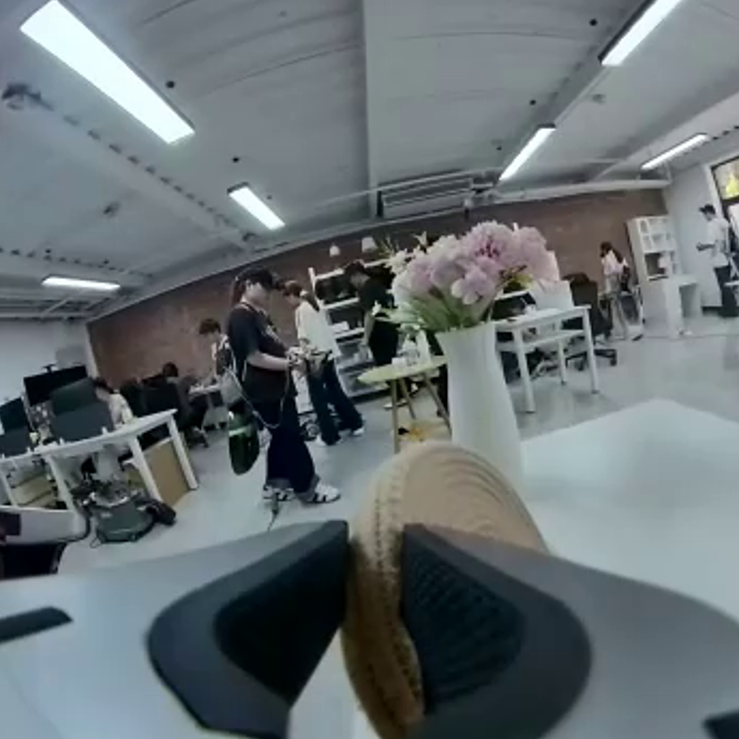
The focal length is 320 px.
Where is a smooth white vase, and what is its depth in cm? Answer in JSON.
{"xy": [478, 397], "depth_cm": 39.0}
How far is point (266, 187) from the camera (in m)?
3.364
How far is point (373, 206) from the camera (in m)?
4.332
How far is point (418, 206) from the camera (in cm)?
434.2
